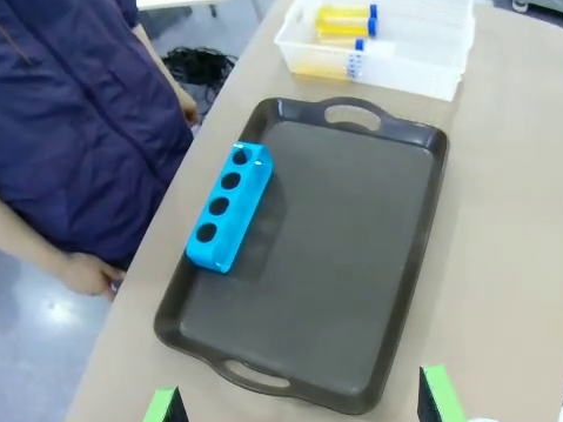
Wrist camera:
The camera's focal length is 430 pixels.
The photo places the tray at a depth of 50.4 centimeters.
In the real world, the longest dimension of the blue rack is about 17.2 centimeters.
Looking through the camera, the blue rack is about 50.7 centimeters away.
